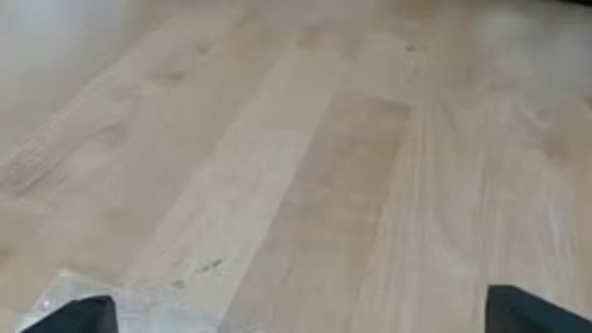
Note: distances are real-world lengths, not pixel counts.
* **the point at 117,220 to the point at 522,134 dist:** 25 cm
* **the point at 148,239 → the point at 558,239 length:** 19 cm
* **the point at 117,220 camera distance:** 32 cm
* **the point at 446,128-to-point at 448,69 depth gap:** 7 cm
